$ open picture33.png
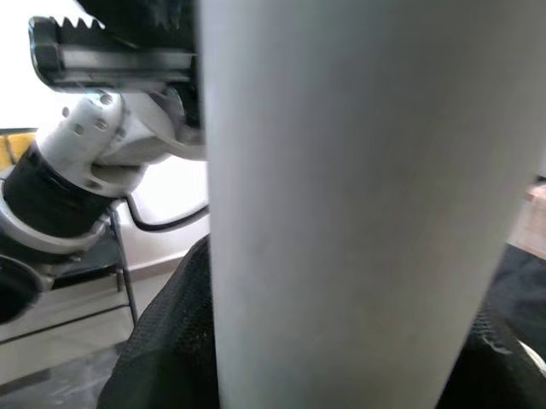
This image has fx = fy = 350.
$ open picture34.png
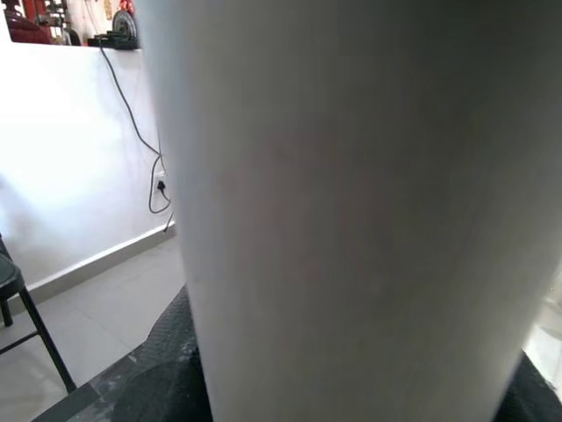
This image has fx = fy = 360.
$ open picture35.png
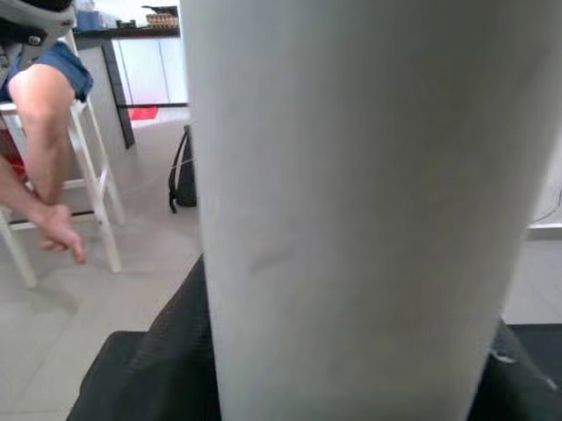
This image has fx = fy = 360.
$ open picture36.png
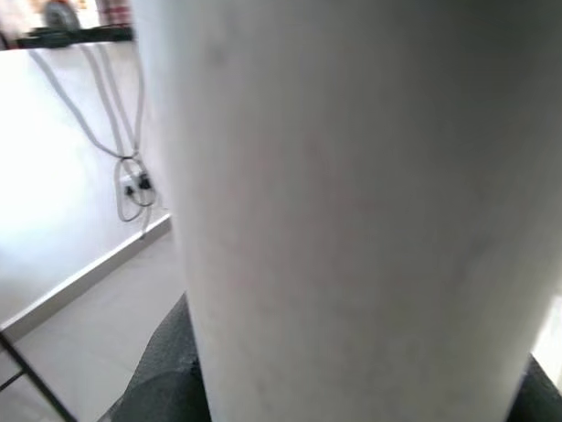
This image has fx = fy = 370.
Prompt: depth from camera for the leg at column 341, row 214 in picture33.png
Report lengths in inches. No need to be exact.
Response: roughly 2 inches

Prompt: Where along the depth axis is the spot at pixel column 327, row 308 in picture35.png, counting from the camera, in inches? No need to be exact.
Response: roughly 2 inches

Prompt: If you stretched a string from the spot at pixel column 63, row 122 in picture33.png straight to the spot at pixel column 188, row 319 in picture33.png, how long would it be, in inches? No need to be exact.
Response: roughly 6 inches

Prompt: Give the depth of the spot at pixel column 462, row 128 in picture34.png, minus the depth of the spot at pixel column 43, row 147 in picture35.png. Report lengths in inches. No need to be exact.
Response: -35 inches

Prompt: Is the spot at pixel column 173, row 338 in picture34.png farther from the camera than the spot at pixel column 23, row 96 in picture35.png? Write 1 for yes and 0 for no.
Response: 0

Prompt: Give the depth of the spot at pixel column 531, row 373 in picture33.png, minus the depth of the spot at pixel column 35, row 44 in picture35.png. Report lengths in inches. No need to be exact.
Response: -6 inches

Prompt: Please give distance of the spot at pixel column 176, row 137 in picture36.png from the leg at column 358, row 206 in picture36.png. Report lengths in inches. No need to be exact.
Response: roughly 1 inch

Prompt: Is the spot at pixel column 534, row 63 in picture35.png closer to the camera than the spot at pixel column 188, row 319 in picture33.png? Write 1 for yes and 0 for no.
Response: 1

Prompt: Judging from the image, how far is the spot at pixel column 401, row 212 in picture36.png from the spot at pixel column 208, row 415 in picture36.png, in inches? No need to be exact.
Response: roughly 2 inches

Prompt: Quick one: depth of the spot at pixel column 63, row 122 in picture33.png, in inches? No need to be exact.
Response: roughly 7 inches

